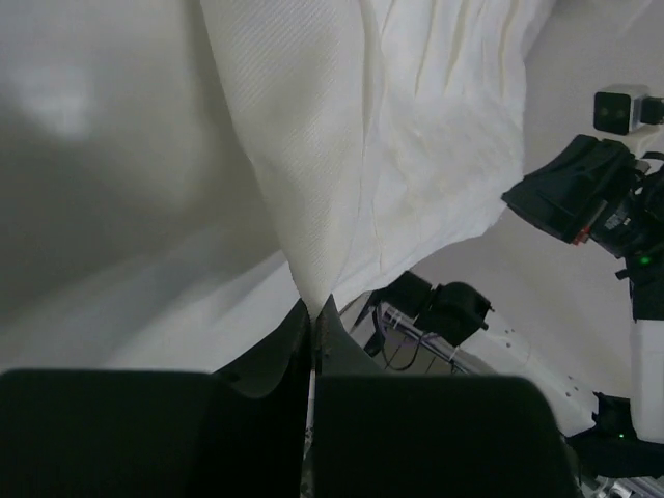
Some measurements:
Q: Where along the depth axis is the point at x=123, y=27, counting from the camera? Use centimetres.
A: Maybe 8.2 cm.
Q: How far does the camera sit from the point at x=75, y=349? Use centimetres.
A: 12.2 cm from the camera.
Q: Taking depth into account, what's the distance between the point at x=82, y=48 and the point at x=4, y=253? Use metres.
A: About 0.046 m.
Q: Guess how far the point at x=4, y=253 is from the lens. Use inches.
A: I'd say 3.4 in.
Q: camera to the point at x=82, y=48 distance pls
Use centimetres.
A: 7.8 cm from the camera.
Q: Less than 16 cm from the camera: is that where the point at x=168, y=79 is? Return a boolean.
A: True
